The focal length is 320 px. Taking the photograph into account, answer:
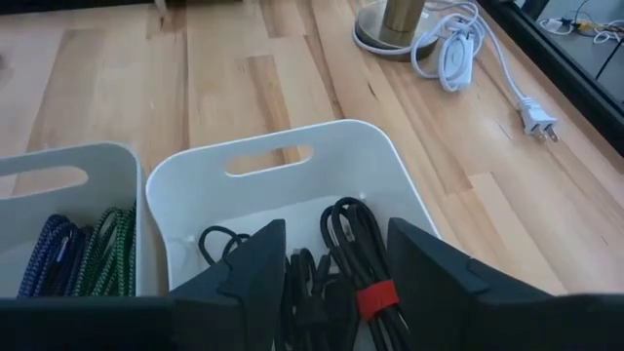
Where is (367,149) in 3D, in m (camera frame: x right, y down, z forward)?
(0.036, -0.017, 0.200)

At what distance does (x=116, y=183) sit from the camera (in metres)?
0.198

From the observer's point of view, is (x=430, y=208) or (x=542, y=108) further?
(x=542, y=108)

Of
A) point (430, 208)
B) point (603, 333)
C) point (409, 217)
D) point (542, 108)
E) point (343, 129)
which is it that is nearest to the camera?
point (603, 333)

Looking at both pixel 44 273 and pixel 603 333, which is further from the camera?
pixel 44 273

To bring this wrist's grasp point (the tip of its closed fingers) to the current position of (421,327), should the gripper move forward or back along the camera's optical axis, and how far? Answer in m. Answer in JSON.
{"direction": "back", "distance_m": 0.028}

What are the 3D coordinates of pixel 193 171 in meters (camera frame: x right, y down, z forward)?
(-0.069, -0.004, 0.187)

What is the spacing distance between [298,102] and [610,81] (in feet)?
6.997

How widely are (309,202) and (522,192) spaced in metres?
0.181

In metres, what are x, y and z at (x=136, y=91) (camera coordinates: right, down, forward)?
(-0.174, -0.086, 0.315)

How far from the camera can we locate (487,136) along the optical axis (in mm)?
298

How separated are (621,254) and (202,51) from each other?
0.425m

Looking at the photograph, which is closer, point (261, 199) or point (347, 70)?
point (261, 199)

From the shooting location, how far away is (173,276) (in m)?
0.164

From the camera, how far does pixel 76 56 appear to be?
0.342 m

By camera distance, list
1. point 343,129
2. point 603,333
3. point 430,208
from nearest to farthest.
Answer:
point 603,333, point 343,129, point 430,208

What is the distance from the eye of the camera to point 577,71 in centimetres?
33.3

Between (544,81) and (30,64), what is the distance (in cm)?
55.5

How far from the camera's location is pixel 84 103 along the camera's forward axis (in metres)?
0.304

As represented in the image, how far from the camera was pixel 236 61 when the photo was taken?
1.130ft

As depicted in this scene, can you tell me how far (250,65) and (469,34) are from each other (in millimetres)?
240

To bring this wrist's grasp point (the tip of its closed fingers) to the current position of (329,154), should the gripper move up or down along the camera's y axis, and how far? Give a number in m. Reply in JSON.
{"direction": "up", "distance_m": 0.034}

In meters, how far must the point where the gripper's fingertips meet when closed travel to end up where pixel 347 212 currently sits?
0.123

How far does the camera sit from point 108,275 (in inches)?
7.54

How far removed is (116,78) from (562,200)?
0.434 meters

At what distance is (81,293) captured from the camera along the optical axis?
18.7 cm

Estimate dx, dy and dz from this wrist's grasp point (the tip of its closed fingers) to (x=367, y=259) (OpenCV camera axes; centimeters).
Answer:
(2.7, 3.5, 9.6)
